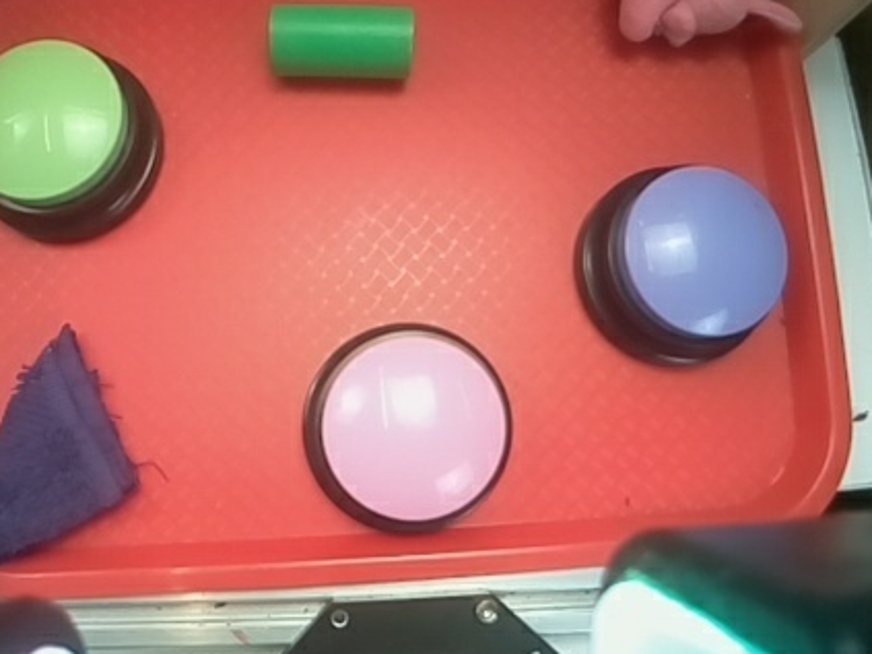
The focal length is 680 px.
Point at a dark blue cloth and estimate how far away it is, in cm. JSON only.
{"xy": [21, 467], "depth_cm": 28.3}
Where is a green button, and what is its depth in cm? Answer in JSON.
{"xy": [50, 133], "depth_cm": 27.4}
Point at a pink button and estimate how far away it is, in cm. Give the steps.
Pixel: (411, 423)
Edge pixels: (407, 324), (407, 531)
Apparent span = 531 - 324 = 207 px
True span ≈ 8.3 cm
Depth = focal length * true span / apparent span = 680 * 8.3 / 207 = 27.3 cm
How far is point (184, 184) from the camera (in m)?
0.302
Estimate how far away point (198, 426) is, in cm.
29.5
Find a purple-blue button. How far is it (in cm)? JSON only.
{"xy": [689, 260], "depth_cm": 27.4}
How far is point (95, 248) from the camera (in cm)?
29.9
